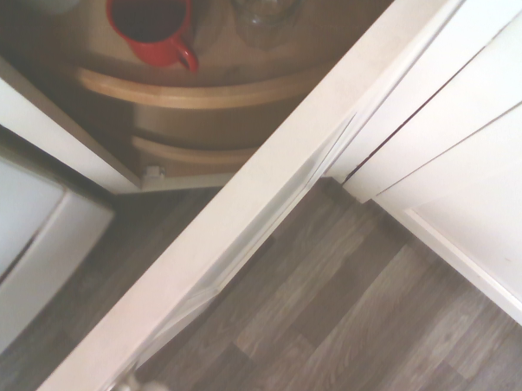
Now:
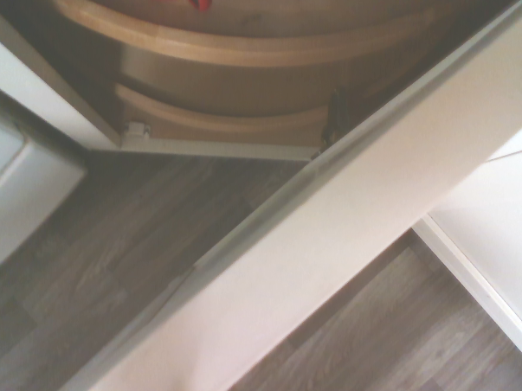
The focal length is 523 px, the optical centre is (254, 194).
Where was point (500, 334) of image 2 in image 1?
[501, 313]
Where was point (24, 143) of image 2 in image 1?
[64, 192]
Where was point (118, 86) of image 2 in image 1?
[134, 138]
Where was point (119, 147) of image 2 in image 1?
[140, 189]
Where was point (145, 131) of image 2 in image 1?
[160, 173]
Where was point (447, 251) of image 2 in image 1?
[436, 241]
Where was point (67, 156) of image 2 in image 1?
[98, 201]
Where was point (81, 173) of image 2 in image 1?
[111, 214]
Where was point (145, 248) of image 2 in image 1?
hidden
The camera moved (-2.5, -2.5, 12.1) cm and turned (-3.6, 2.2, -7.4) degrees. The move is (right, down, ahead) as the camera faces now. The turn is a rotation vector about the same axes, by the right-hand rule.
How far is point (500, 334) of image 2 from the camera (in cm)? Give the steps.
Same point in image 1: (501, 313)
Lens distortion: small
Without the rotation = (501, 313) rotated by (3.6, -2.2, 7.4) degrees = (459, 306)
Shift in x = 459 - 500 = -41 px
Pixels from centre = 459 - 254 = 205 px
Depth = (focal length × move right - pixels from centre × move ahead) / shift = (523 × (-2.5) - 205 × 12.1) / (-41) = (-1307.5 - 2480.5) / (-41) = -3788 / (-41) = 92.4 cm
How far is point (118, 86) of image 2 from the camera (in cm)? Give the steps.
Same point in image 1: (134, 138)
Lens distortion: small
Without the rotation = (134, 138) rotated by (3.6, -2.2, 7.4) degrees = (122, 87)
Shift in x = 122 - 118 = 4 px, too small to triangulate
Depth ≈ 75.8 cm
